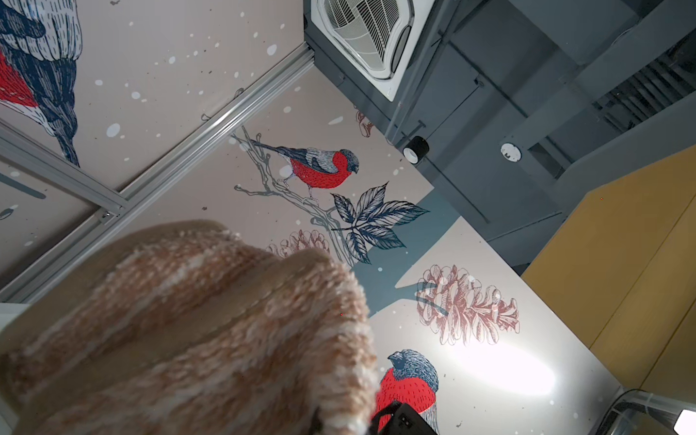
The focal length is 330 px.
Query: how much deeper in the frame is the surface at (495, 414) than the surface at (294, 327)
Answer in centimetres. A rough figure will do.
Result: about 56 cm
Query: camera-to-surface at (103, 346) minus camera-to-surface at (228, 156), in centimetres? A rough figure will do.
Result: about -62 cm
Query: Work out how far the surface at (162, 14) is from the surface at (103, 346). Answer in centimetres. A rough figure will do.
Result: about 53 cm
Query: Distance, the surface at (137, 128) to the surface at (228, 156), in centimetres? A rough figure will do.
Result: about 18 cm
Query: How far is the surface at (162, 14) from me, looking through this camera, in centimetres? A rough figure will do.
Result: about 48 cm
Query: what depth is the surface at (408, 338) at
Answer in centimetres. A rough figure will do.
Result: about 68 cm
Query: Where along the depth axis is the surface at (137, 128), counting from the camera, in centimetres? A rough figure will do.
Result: about 58 cm
